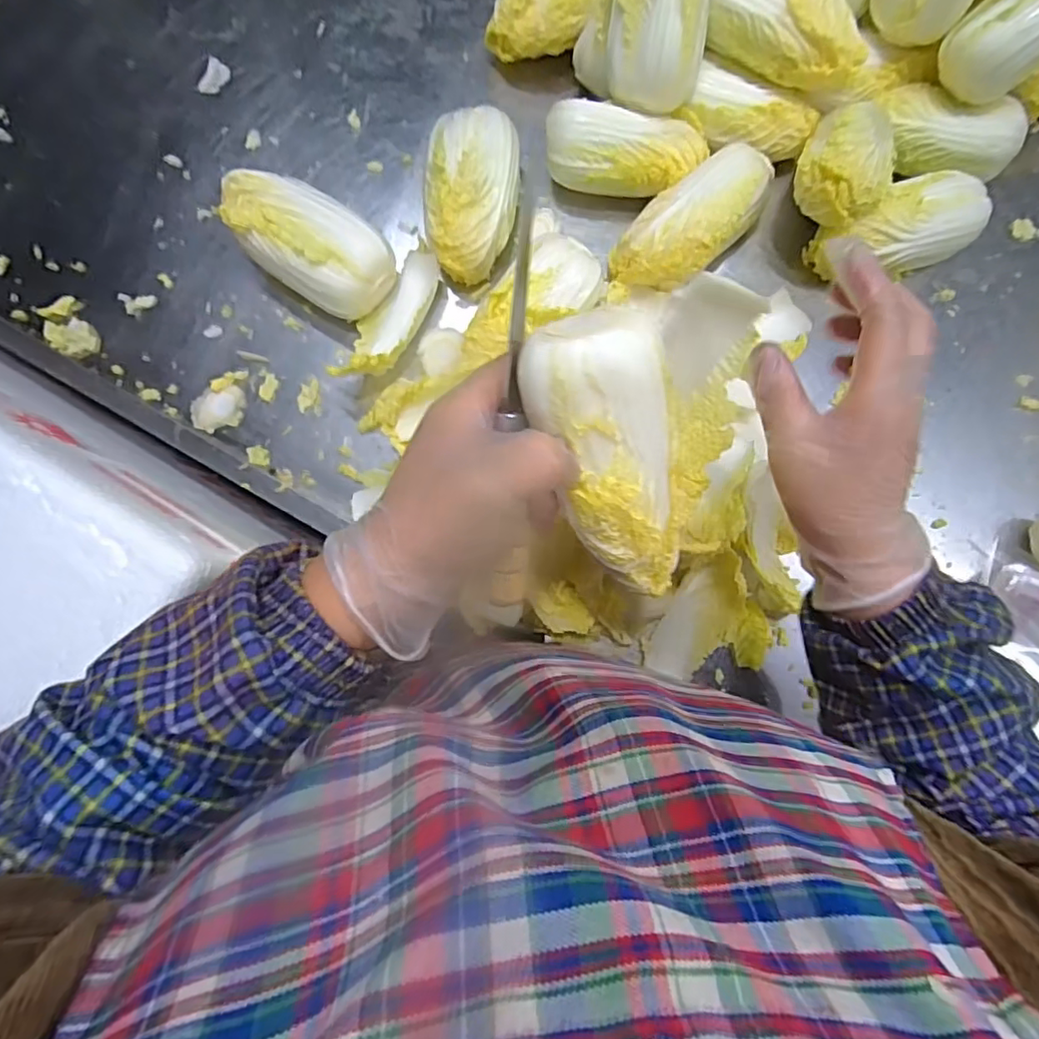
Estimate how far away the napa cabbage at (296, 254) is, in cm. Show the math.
Opposite edges: (221, 182), (387, 295)
Real size ≈ 16.6 cm
Size in the image = √((387 - 221)² + (295 - 182)²) = 201 px
Focal length ≈ 600 px
Depth = focal length × real size / size in the image = 600 × 16.6 / 201 = 49.6 cm
